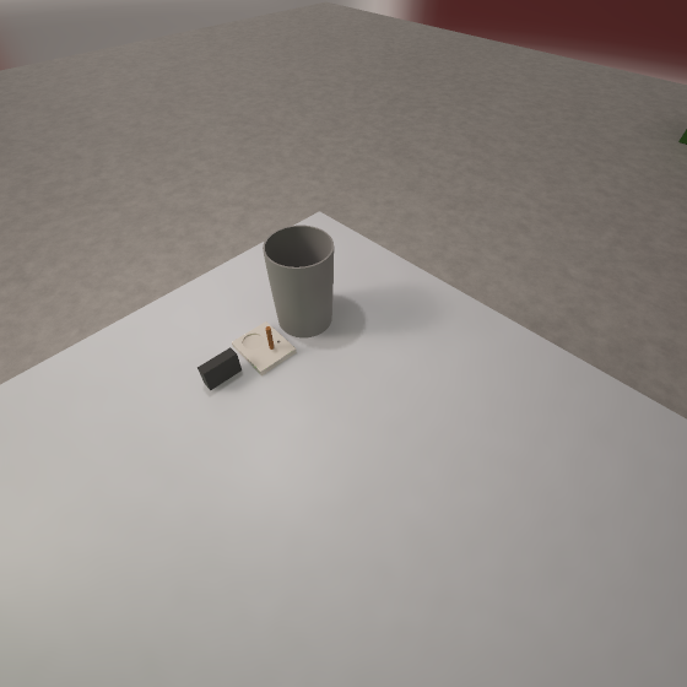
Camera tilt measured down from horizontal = 50 deg
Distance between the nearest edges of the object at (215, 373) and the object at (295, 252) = 9.4cm
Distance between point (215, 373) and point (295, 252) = 22.5cm
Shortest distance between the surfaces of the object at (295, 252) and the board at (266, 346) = 1.2cm
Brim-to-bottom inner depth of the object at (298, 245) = 14.1cm
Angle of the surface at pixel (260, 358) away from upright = 89 deg
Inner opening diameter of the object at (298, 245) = 9.6cm
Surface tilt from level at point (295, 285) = 88 deg
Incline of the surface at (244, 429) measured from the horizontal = 0 deg
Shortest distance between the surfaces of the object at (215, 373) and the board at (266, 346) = 1.6cm
